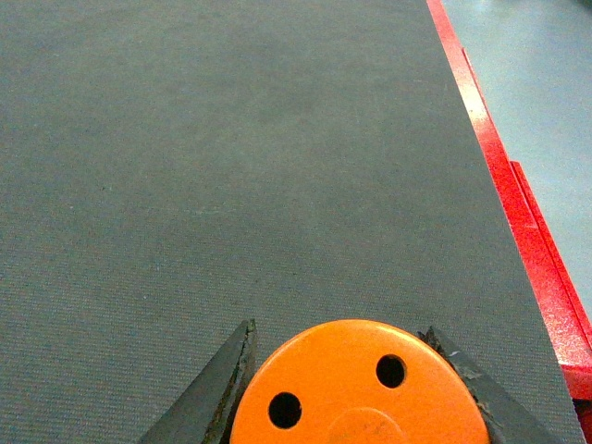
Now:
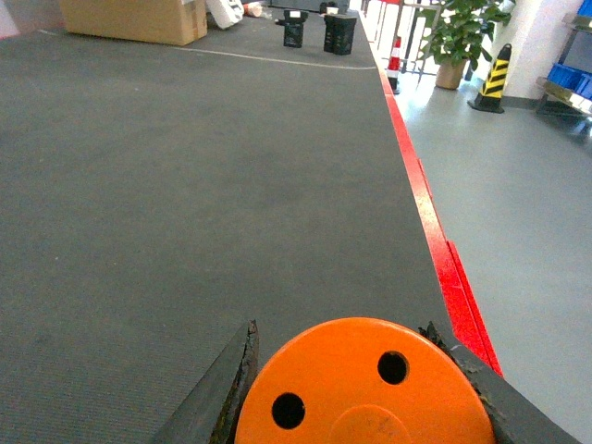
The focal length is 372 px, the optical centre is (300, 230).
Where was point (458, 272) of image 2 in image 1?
[530, 206]
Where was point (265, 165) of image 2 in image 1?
[267, 59]
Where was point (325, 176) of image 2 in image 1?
[345, 73]
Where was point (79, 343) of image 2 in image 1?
[25, 330]
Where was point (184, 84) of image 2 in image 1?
out of view
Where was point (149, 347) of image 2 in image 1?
[125, 332]
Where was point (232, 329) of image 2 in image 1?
[239, 300]
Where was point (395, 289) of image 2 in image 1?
[451, 233]
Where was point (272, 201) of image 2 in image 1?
[279, 110]
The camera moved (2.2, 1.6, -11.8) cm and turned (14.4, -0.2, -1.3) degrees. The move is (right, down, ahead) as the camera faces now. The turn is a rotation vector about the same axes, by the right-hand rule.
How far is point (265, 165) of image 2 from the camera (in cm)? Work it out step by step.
Match in image 1: (267, 59)
Lens distortion: small
With the camera's turn undone = (267, 59) rotated by (-14.4, 0.2, 1.3) degrees = (273, 162)
Shift in x = 273 − 265 = 8 px, too small to triangulate
Depth by eye ≈ 66.3 cm
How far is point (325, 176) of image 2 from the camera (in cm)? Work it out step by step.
Match in image 1: (345, 73)
Lens distortion: small
With the camera's turn undone = (345, 73) rotated by (-14.4, 0.2, 1.3) degrees = (346, 175)
Shift in x = 346 − 325 = 21 px
Pixels from centre = 346 − 300 = 46 px
Depth = (focal length × move right − pixels from centre × move ahead) / shift = (372 × 2.2 − 46 × (-11.8)) / 21 = (818.4 − (-542.8)) / 21 = 1361.2 / 21 = 64.8 cm
